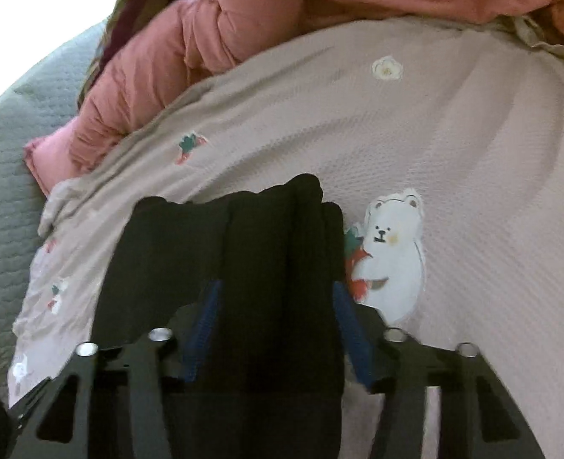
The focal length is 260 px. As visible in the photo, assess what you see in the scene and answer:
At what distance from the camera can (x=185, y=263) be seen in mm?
164

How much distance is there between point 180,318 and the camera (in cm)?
9.0

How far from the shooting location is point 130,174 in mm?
402

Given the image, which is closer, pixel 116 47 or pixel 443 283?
pixel 443 283

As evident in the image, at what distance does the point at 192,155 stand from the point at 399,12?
13.95 inches

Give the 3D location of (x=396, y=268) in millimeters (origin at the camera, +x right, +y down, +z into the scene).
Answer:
(70, 24, 148)

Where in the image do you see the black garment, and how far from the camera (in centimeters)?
(238, 245), 15.5 centimeters

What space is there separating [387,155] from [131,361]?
20.4 centimetres

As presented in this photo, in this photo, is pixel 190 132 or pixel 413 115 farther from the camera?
pixel 190 132

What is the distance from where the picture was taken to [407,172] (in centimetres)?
17.2

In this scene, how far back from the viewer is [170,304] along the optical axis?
0.151 metres

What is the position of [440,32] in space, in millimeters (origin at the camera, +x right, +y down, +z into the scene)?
(202, -244, 211)

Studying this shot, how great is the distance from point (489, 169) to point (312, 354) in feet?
0.546

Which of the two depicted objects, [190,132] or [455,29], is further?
[190,132]

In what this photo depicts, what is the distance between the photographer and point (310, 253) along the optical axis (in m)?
0.154

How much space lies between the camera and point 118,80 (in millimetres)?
381

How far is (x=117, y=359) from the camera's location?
0.064 metres

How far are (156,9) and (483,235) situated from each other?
621mm
